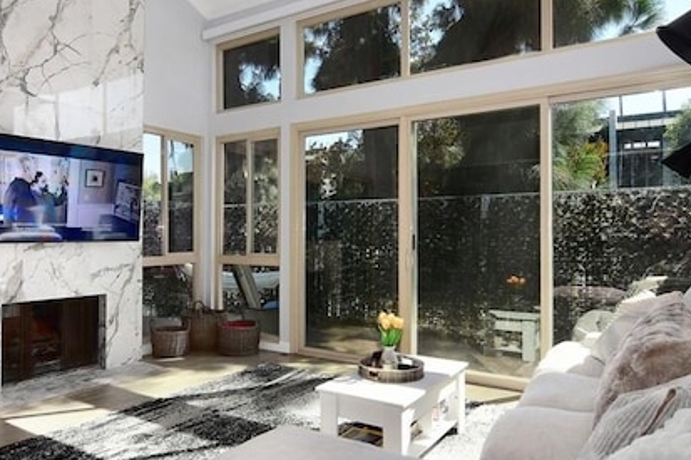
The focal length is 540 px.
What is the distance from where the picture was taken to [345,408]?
2.75 m

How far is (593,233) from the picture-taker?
4033mm

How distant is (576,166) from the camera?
408 cm

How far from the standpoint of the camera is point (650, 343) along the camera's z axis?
176cm

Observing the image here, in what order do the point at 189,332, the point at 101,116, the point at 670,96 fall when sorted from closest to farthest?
the point at 670,96 < the point at 101,116 < the point at 189,332

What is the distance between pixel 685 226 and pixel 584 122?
0.95 metres

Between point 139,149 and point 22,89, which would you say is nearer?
point 22,89

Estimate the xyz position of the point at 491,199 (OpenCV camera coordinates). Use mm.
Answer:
(1127, -235, 4382)

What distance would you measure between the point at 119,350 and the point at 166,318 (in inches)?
32.8

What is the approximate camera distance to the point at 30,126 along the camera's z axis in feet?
13.1

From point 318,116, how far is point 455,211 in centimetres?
163

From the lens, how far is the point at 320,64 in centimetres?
527

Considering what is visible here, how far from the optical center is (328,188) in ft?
17.2

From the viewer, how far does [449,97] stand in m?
4.54

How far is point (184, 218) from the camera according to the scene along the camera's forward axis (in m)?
5.64

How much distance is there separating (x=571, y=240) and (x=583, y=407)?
2.03 meters

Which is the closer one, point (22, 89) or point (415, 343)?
point (22, 89)

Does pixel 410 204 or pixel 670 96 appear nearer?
pixel 670 96

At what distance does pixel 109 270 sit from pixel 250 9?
296cm

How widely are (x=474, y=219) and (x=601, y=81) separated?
51.7 inches

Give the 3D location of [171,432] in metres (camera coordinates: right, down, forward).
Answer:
(-1.04, 1.21, 3.15)

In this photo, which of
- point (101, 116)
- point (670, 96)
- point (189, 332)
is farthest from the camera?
point (189, 332)

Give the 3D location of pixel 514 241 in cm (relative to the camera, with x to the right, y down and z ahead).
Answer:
(128, 9, 430)
